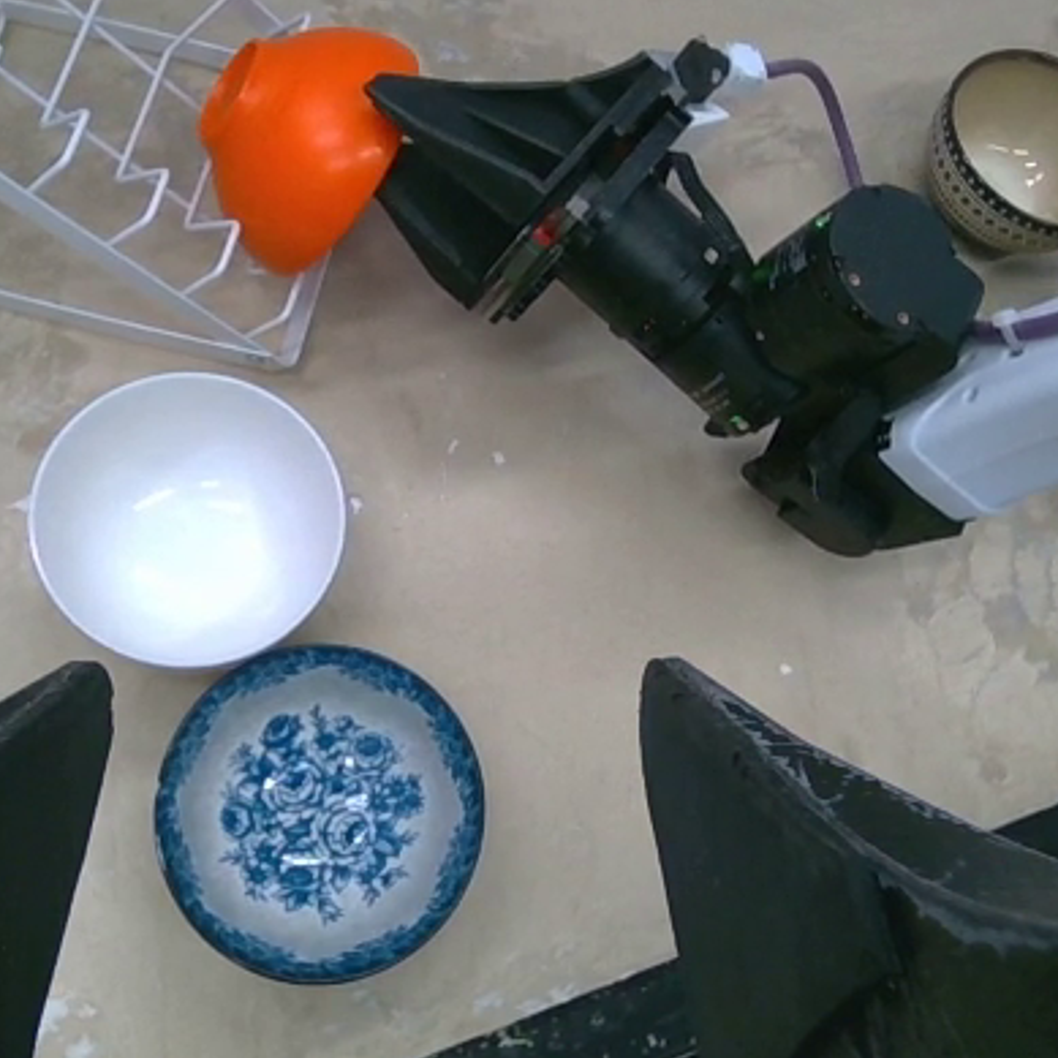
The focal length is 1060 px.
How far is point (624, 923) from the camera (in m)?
0.439
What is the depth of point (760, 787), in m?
0.095
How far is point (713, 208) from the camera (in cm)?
44.2
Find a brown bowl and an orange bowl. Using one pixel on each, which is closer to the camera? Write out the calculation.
Brown bowl: pixel (1037, 167), depth ≈ 58.4 cm
Orange bowl: pixel (300, 148), depth ≈ 41.2 cm
Depths: 41.2 < 58.4
Closer to the camera: orange bowl
